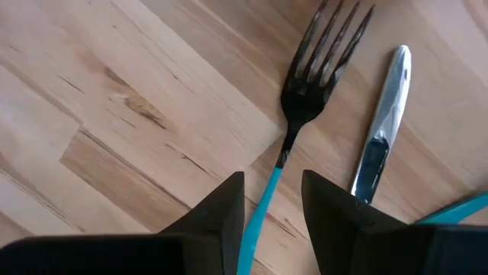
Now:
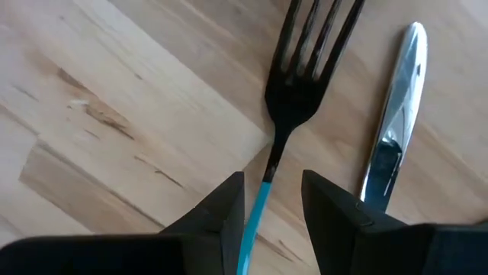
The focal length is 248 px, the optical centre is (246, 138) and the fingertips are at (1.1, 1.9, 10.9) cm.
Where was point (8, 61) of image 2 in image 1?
[62, 59]
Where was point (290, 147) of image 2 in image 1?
[299, 140]
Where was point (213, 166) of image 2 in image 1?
[232, 154]
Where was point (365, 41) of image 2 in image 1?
[362, 57]
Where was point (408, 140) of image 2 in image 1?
[394, 137]
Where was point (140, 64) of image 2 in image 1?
[177, 67]
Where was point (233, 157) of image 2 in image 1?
[251, 147]
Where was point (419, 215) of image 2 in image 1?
[401, 198]
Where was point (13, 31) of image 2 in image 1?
[68, 34]
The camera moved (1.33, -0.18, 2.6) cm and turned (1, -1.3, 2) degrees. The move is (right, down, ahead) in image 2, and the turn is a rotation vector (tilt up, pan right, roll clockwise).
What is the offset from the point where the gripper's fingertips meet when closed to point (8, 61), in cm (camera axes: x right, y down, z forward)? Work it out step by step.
Match in image 1: (62, 59)
Lens distortion: small
With the camera's turn undone = (62, 59) rotated by (-1, 1.3, -2) degrees = (69, 71)
Shift in x = 69 - 8 = 61 px
Pixels from centre = 69 - 246 = -177 px
Depth = (focal length * move right - pixels from centre * move ahead) / shift = (248 * 1.33 - (-177) * 2.6) / 61 = (329.84 - (-460.2)) / 61 = 790.04 / 61 = 13.0 cm
Right of the camera = (x - centre x) * depth / focal length = (8 - 246) * 13.0 / 248 = -12.5 cm
Down from the camera = (y - centre y) * depth / focal length = (61 - 138) * 13.0 / 248 = -4.0 cm
Offset = (right, down, depth) - fingertips = (-12.5, -4.0, 13.0) - (1.1, 1.9, 10.9) = (-13.6, -5.9, 2.1) cm
Would closing now pinch that exact spot? no
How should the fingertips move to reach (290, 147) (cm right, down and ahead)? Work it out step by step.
Match in image 1: (299, 140)
Lens distortion: small
With the camera's turn undone = (299, 140) rotated by (-1, 1.3, -2) degrees = (305, 142)
Shift in x = 305 - 290 = 15 px
Pixels from centre = 305 - 246 = 59 px
Depth = (focal length * move right - pixels from centre * move ahead) / shift = (248 * 1.33 - 59 * 2.6) / 15 = (329.84 - 153.4) / 15 = 176.44 / 15 = 11.8 cm
Right of the camera = (x - centre x) * depth / focal length = (290 - 246) * 11.8 / 248 = 2.1 cm
Down from the camera = (y - centre y) * depth / focal length = (147 - 138) * 11.8 / 248 = 0.4 cm
Offset = (right, down, depth) - fingertips = (2.1, 0.4, 11.8) - (1.1, 1.9, 10.9) = (1.0, -1.5, 0.9) cm
Would closing now pinch that exact spot? maybe
